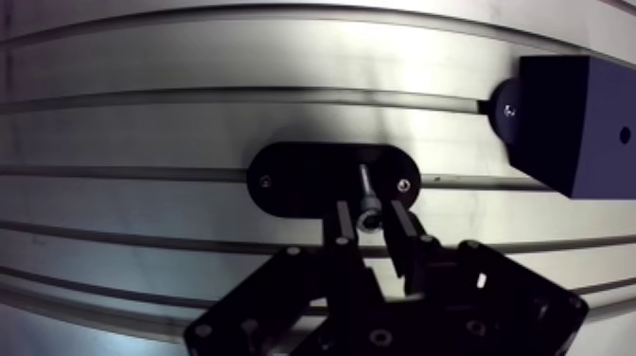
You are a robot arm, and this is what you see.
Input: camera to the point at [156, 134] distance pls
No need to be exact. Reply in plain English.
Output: 21 centimeters from the camera.
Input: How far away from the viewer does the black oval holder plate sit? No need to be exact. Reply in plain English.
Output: Approximately 21 centimeters.
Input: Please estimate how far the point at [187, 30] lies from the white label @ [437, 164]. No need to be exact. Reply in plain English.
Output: This photo doesn't show any white label.
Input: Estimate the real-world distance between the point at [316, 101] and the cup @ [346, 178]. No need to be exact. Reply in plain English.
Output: I don't see any cup in this image.
